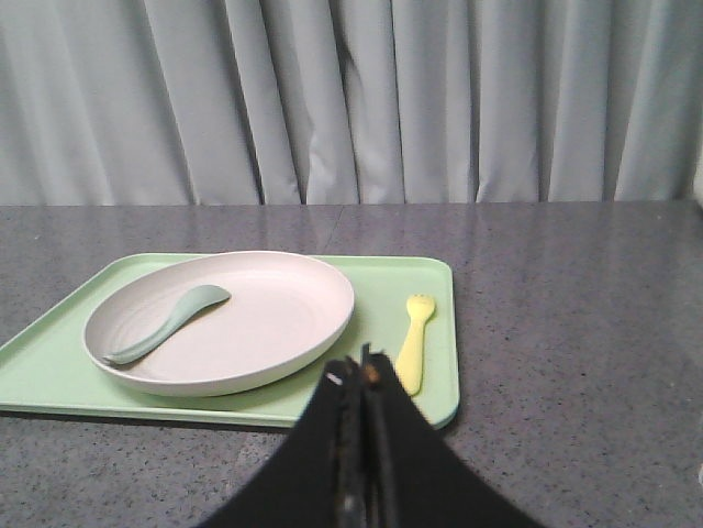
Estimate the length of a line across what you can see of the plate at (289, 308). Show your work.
True span ~ 21.5 cm
Opposite edges: (88, 351), (353, 298)
Span in the image = sqrt((353 - 88)**2 + (351 - 298)**2) = 270 px
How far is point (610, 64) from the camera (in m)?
0.708
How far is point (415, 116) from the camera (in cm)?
76.4
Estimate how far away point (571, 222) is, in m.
0.699
